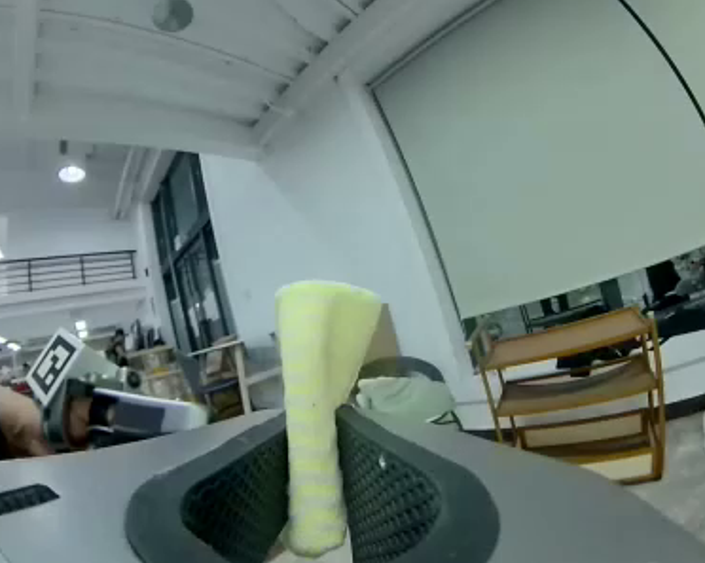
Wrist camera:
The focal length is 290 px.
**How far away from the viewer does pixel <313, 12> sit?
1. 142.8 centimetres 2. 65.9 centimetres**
1. 142.8 centimetres

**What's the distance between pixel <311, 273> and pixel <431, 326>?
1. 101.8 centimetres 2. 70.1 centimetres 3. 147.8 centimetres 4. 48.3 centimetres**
1. 101.8 centimetres

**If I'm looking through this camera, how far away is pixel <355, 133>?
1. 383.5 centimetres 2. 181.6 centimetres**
2. 181.6 centimetres

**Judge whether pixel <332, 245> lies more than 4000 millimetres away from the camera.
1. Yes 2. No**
2. No

